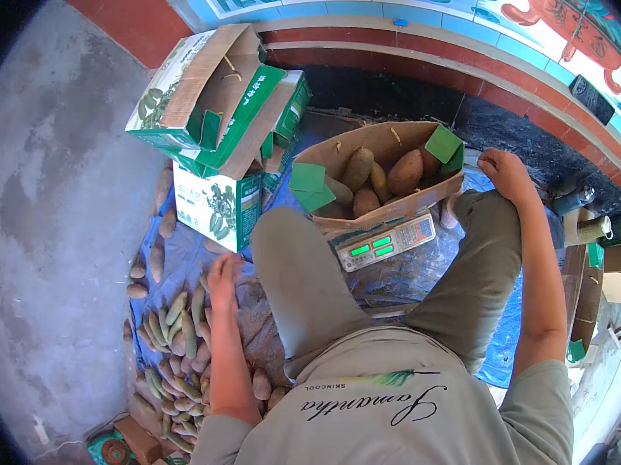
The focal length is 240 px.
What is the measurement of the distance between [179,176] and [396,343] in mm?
827

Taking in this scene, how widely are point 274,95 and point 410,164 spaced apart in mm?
449

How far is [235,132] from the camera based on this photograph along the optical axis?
1.815 feet

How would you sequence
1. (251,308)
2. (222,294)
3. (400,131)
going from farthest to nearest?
(251,308) → (400,131) → (222,294)

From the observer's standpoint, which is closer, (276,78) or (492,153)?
(492,153)

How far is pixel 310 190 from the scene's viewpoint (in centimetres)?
49.2

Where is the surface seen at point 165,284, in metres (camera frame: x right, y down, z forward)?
(-0.649, 0.223, 0.911)

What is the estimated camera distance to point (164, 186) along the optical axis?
0.983 metres

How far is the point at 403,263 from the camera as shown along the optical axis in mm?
730

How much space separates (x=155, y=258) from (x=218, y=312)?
733 millimetres

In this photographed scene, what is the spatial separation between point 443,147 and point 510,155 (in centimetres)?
19.3

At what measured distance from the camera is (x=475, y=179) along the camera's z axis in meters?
0.699

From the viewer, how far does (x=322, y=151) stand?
21.08 inches

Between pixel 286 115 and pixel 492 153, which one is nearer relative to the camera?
pixel 492 153

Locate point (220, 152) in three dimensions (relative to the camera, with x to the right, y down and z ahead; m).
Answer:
(-0.228, -0.202, 0.549)

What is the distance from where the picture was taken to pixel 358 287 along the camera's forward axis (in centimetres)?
77.4

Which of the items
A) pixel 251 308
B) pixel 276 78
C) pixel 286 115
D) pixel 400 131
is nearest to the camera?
pixel 400 131

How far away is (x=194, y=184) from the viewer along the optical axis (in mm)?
723

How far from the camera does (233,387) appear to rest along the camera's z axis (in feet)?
1.076

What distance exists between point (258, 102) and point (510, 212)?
613 mm

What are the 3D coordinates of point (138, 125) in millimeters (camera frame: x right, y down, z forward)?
(-423, -264, 428)

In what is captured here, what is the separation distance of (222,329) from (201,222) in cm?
49.7

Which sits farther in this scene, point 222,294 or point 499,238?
point 222,294
